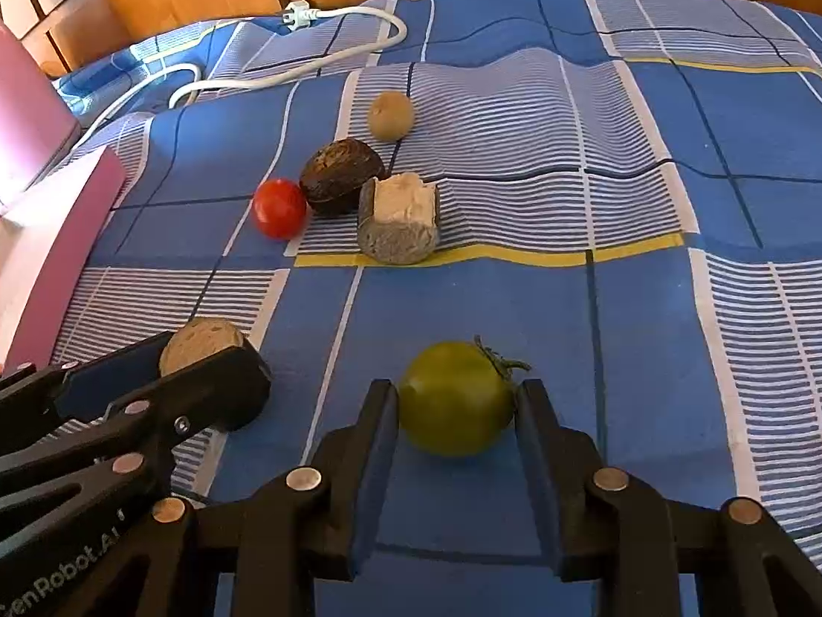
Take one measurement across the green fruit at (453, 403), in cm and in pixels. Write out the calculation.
True span ≈ 3.4 cm
Opposite edges: (428, 453), (484, 346)
Span in pixels = √((484 - 428)² + (453 - 346)²) = 121 px
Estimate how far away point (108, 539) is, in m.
0.053
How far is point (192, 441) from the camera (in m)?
0.142
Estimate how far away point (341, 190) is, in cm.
19.5
